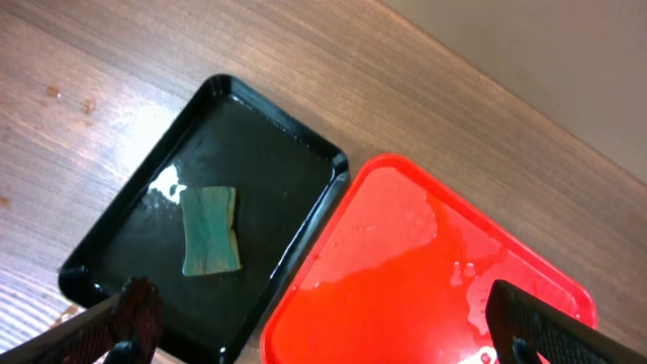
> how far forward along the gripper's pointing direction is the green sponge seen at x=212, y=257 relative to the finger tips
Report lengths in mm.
approximately 201 mm
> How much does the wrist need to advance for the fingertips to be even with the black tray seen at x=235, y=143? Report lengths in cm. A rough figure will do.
approximately 30 cm
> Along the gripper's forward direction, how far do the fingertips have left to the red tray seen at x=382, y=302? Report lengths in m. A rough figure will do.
approximately 0.23 m
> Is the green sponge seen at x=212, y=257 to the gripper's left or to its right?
left
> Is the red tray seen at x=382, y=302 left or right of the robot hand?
right
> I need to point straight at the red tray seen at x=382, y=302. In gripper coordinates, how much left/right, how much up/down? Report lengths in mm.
71 mm right and 238 mm down
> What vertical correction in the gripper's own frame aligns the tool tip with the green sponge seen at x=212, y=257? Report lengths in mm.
148 mm down
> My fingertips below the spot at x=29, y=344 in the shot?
no
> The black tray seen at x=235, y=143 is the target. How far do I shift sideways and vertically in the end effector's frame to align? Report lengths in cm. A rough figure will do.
11 cm left and 6 cm down
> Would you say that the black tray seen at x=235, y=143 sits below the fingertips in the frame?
no
